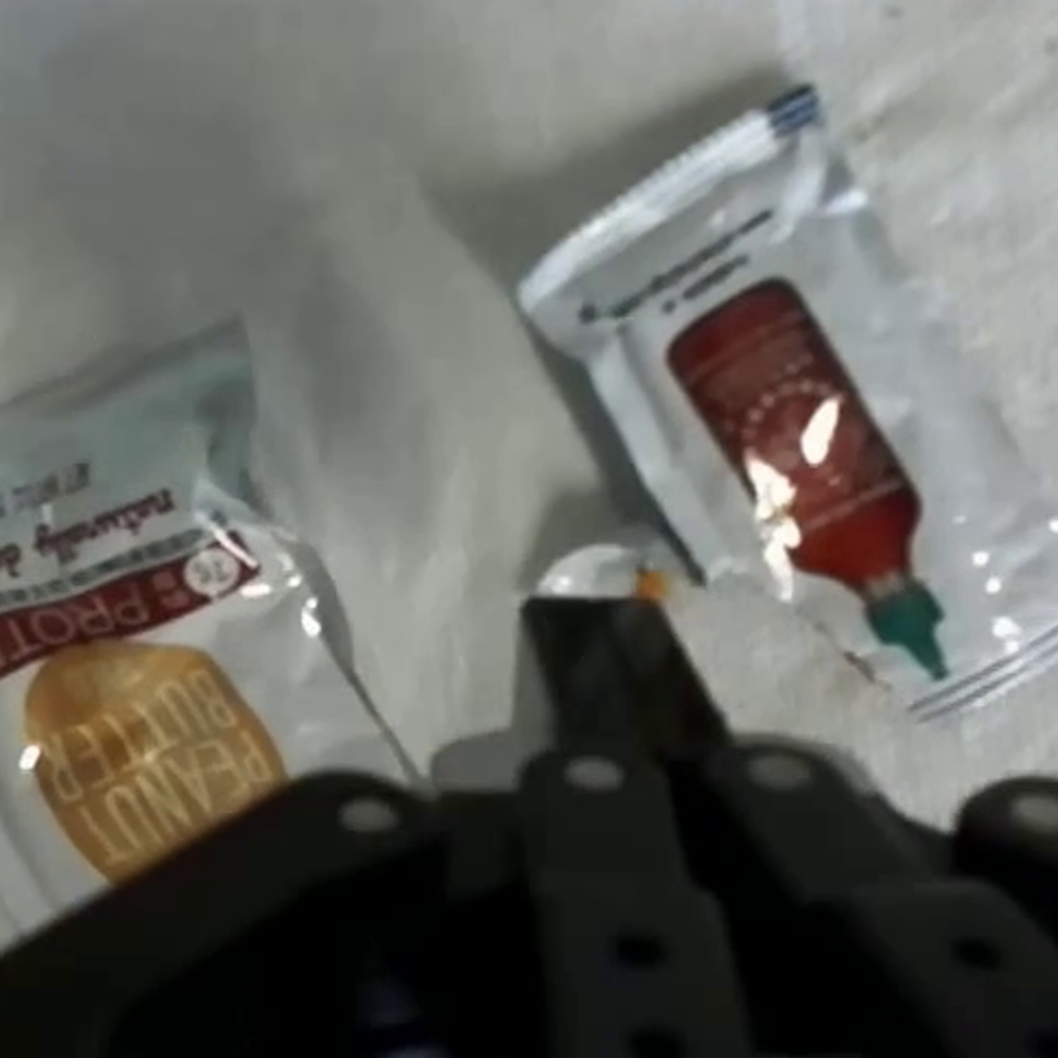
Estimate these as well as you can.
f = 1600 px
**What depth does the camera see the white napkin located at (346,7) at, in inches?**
Around 7.0 in.

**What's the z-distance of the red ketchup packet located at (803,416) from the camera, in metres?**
Its depth is about 0.177 m.

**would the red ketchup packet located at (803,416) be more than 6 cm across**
No.

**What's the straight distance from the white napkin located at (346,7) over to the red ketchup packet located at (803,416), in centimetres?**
It comes to 6.8 cm.

